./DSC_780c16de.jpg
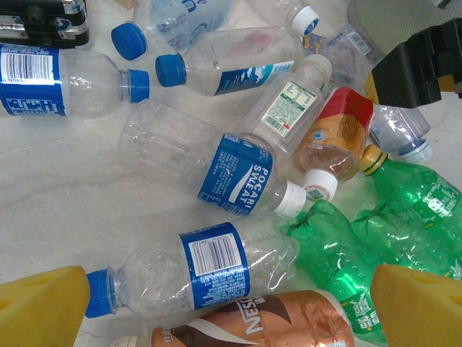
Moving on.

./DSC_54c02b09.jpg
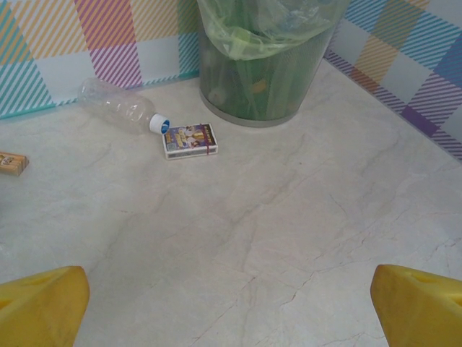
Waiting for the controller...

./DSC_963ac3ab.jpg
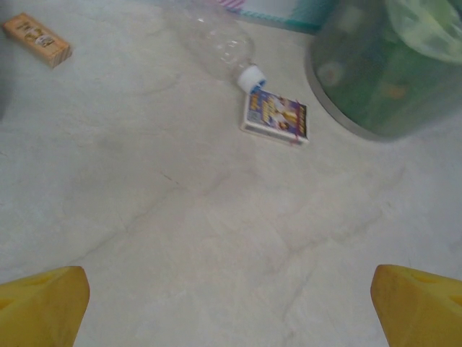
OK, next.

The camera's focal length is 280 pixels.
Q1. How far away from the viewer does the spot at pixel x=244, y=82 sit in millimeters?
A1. 334 millimetres

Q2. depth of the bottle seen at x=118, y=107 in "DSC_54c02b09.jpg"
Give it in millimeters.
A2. 458 millimetres

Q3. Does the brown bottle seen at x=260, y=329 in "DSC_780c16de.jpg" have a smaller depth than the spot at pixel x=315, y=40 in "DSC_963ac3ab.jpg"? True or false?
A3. true

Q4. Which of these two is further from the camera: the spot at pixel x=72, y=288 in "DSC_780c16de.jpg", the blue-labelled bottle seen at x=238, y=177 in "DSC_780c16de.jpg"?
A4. the blue-labelled bottle seen at x=238, y=177 in "DSC_780c16de.jpg"

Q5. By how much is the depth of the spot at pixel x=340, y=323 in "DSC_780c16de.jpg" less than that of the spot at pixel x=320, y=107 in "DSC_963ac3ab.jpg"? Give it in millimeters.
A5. 219 millimetres

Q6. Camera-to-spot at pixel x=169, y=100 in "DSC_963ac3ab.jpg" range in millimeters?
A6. 334 millimetres

